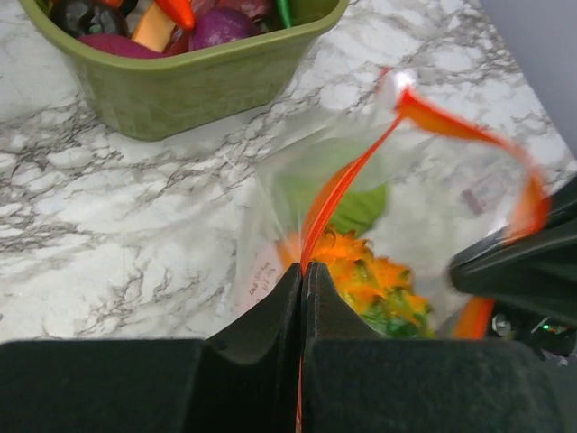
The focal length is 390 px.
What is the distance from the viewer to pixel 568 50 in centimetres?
63.1

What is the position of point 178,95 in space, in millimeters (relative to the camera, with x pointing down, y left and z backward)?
(-107, 96, -357)

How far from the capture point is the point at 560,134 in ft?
2.28

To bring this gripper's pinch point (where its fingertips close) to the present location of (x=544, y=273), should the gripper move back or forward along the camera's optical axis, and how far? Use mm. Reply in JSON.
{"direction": "forward", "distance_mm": 20}

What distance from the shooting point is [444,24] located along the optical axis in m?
0.65

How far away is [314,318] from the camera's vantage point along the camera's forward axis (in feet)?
0.29

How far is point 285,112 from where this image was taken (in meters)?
0.51

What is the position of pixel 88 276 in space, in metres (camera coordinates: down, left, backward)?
(0.059, 0.195, -0.400)

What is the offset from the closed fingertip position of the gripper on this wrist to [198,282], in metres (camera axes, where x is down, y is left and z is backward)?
(0.050, 0.101, -0.276)

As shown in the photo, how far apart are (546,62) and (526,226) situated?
67.9cm

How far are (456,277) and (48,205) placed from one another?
39.5cm

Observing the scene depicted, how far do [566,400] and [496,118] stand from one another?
0.44 meters

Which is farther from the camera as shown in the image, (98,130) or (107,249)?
(98,130)

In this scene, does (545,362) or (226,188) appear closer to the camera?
(226,188)

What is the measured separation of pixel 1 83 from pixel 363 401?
523 millimetres

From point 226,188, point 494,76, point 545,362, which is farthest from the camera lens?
point 494,76

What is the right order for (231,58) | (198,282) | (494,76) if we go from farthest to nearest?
(494,76) > (198,282) > (231,58)

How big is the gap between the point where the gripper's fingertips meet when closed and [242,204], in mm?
322

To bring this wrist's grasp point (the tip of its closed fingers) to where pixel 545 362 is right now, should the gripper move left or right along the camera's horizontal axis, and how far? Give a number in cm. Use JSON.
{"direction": "right", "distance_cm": 35.5}

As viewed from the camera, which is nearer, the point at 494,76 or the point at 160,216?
the point at 160,216

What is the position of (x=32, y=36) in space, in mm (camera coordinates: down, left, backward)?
(-196, 277, -453)

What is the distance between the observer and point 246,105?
18.43 inches

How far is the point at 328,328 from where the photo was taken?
0.08 m

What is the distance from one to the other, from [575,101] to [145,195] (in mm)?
725

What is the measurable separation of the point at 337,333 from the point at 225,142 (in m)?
0.42

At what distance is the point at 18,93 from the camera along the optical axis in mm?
432

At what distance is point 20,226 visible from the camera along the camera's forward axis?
397mm
